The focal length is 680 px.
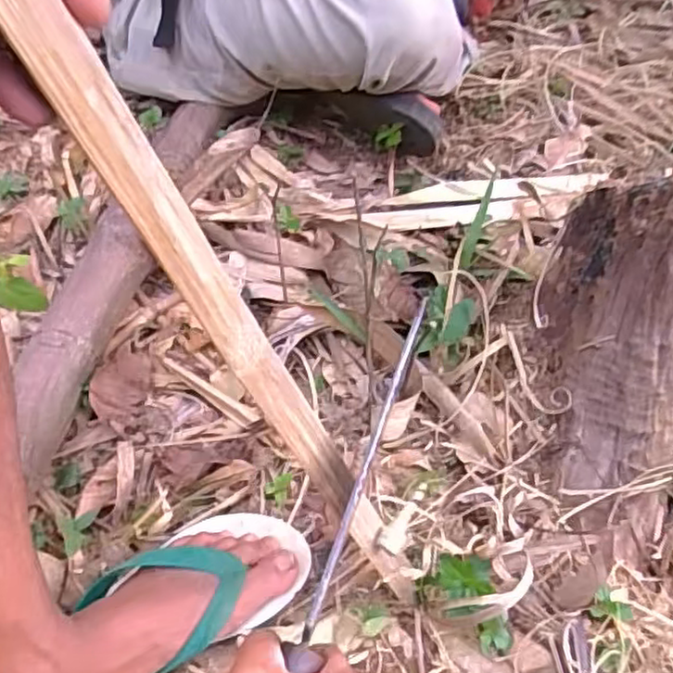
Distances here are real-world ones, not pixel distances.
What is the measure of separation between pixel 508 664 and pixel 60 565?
1.164 feet

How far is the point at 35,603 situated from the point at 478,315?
424 millimetres

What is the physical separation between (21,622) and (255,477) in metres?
0.230

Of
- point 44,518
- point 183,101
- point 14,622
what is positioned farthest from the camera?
point 183,101

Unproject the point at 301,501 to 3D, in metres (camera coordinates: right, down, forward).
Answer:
(-0.030, 0.145, 0.591)

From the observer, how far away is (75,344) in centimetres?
63.1

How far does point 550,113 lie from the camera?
923mm

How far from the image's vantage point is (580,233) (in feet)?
1.854

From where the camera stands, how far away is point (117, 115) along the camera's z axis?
0.765 ft

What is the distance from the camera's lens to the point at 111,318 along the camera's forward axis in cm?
68.2

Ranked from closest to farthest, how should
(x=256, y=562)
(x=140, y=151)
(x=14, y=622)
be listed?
1. (x=140, y=151)
2. (x=14, y=622)
3. (x=256, y=562)

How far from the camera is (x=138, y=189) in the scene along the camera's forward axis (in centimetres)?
24.8

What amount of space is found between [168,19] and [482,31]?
493 mm

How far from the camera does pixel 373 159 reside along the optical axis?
2.986 feet

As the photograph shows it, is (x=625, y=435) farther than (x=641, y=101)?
No

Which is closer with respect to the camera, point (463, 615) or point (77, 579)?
point (463, 615)

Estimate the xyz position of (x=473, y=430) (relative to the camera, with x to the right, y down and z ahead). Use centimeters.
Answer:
(11.9, 8.2, 58.7)

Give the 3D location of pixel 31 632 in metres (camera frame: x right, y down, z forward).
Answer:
(-0.185, 0.180, 0.411)

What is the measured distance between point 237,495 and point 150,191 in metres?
0.390

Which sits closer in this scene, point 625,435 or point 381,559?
point 381,559

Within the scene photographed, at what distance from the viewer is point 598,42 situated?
1.020m

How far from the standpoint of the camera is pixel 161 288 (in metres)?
0.761

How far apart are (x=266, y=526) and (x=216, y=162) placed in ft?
1.174
